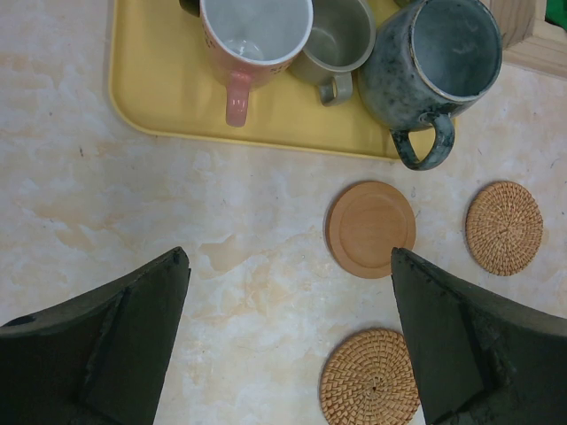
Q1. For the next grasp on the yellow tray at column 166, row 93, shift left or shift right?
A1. left

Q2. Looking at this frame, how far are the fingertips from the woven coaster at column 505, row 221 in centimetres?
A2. 30.9

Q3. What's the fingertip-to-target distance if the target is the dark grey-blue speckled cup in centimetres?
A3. 23.8

